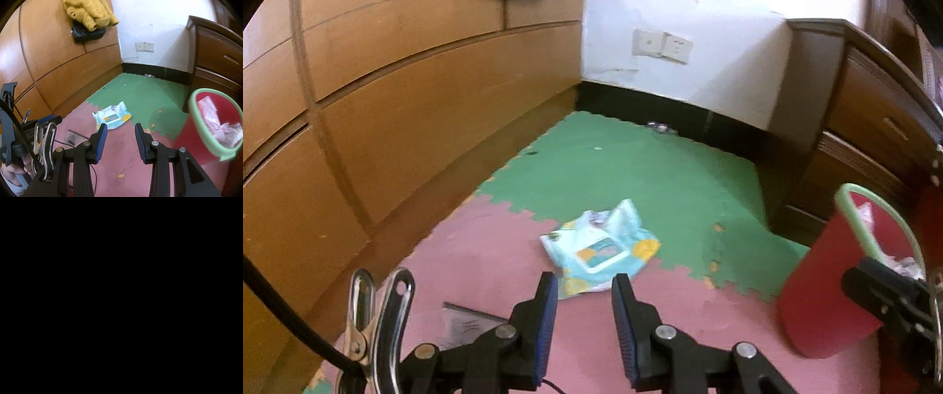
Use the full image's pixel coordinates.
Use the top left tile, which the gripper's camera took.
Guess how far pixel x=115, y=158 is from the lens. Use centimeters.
That's 35.7 centimeters.
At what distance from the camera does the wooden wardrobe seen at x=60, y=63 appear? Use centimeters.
The wooden wardrobe seen at x=60, y=63 sits about 44.7 centimeters away.
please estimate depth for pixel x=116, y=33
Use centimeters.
Depth: 72.6 centimeters.
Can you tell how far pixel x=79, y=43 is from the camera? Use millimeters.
About 497 millimeters from the camera.
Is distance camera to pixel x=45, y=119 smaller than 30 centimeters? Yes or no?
Yes
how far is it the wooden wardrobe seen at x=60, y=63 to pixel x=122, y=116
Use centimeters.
Just about 49.5 centimeters.
